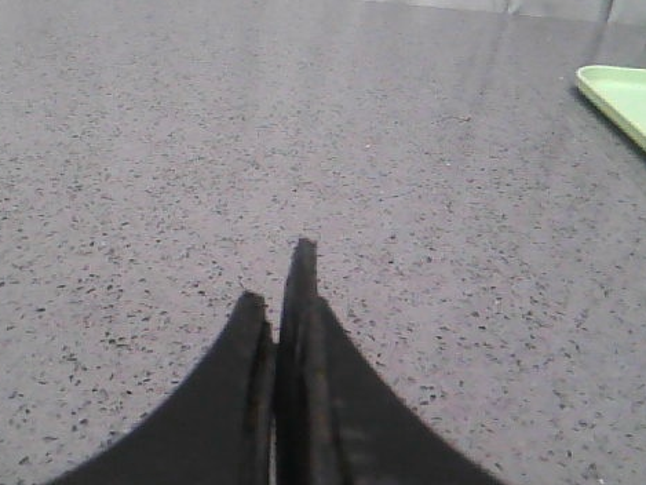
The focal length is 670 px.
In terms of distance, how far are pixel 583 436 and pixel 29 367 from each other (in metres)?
0.17

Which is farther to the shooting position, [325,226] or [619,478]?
[325,226]

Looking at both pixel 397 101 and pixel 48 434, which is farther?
pixel 397 101

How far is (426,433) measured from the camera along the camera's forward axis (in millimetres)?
79

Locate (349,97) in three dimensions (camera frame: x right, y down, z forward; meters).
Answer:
(0.017, -0.096, 0.443)

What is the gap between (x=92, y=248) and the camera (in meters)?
0.26

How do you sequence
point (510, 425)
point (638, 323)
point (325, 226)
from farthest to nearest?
point (325, 226)
point (638, 323)
point (510, 425)

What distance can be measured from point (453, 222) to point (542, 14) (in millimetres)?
517

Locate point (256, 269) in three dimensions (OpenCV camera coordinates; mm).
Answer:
(-26, 10, 261)

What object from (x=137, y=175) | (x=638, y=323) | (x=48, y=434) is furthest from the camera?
(x=137, y=175)

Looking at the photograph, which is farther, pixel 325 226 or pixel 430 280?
pixel 325 226

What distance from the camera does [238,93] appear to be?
0.43 m

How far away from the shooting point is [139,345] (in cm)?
21.7

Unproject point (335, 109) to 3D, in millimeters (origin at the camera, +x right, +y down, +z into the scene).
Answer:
(8, -83, 420)

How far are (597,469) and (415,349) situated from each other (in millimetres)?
62

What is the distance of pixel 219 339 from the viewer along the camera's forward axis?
103mm

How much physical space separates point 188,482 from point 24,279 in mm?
199

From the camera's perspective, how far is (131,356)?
21.3cm

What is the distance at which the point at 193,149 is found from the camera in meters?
0.35

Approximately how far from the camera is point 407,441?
0.08 metres

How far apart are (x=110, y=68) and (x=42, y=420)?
0.31m

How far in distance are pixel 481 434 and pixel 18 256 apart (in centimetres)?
17.3

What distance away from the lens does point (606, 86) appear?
1.677 feet
